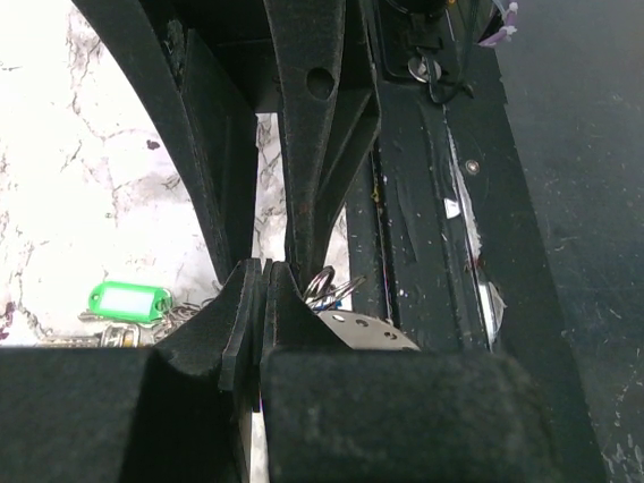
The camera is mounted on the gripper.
Measure the width of the green tag at (113, 301) from the image.
1. 3.6 cm 2. 2.1 cm 3. 10.8 cm 4. 6.2 cm
-> 2
i need the depth for the green tag at (113, 301)
1. 26.5 cm 2. 12.7 cm
-> 1
The green tag at (113, 301): how long?
1. 0.6 cm 2. 4.8 cm 3. 1.2 cm 4. 2.4 cm
-> 2
